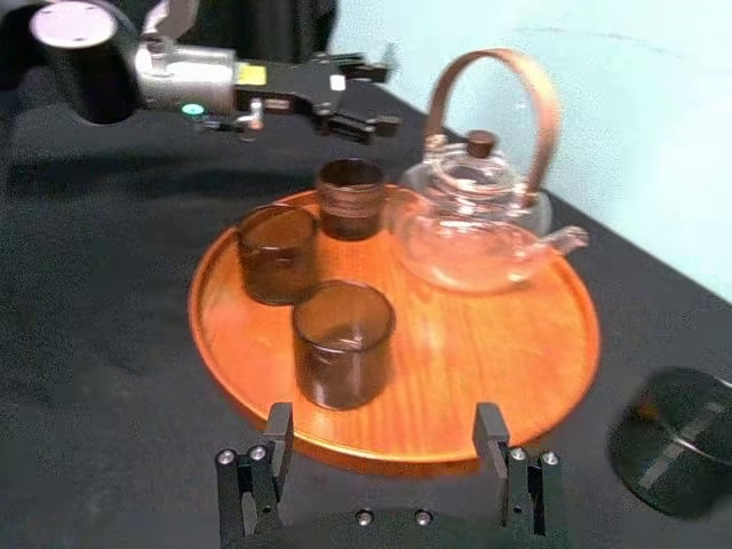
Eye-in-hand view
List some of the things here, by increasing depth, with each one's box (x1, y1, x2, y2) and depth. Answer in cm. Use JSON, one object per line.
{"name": "brown glass cup", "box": [293, 280, 396, 409], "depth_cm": 33.7}
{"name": "round wooden tray", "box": [189, 228, 599, 475], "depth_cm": 34.5}
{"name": "glass teapot", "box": [384, 49, 587, 292], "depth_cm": 36.1}
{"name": "brown glass cup", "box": [237, 205, 318, 305], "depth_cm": 40.2}
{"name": "brown glass cup", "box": [316, 159, 385, 241], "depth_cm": 41.1}

